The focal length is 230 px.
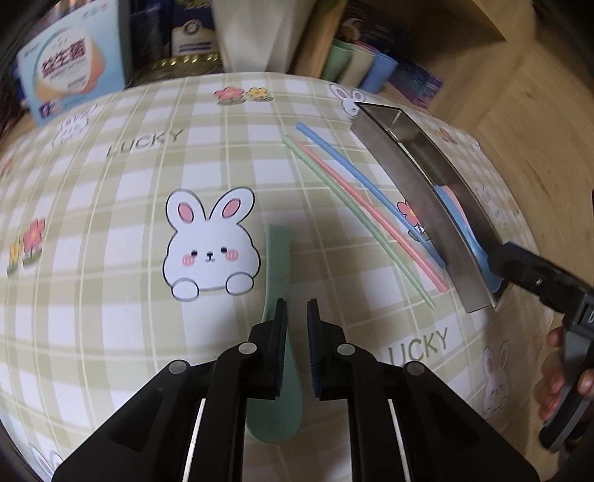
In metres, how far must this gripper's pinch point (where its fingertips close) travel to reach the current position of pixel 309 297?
0.03

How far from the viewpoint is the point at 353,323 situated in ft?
0.51

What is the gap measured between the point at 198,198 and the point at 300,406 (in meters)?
0.17

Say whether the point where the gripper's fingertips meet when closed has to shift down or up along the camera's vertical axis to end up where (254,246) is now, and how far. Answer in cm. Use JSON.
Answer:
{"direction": "up", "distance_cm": 3.5}

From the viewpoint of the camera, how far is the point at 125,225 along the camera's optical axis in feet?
0.48

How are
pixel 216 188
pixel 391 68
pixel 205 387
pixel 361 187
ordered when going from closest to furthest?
pixel 205 387
pixel 216 188
pixel 361 187
pixel 391 68

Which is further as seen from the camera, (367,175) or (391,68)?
(391,68)

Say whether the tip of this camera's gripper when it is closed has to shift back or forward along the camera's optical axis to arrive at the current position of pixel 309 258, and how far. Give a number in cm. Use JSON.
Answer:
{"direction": "forward", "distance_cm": 4.0}

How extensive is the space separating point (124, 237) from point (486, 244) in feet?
1.23

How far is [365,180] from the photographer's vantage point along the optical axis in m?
0.22

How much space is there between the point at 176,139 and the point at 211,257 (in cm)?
14.3

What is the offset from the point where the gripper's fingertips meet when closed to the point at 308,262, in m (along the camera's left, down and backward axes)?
(-0.010, -0.023, -0.038)

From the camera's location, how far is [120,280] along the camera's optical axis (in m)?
0.13

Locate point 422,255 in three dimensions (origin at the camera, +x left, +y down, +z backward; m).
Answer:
(-0.120, 0.008, -0.193)

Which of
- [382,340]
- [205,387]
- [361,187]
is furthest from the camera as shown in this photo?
[361,187]

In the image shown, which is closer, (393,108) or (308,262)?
(308,262)

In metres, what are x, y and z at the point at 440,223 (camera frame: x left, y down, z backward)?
(-0.144, -0.023, -0.194)

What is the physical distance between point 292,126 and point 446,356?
0.964ft

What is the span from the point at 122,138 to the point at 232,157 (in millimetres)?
145

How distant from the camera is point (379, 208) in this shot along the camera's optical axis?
21.3 centimetres

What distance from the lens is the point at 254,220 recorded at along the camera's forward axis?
0.572ft

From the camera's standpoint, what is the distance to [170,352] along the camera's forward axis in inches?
4.62

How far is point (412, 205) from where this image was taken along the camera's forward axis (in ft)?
0.74

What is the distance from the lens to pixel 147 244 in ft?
0.47

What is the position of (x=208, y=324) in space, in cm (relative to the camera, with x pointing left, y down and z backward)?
(5.5, 5.0, -13.2)

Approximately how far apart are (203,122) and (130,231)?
14.9 cm
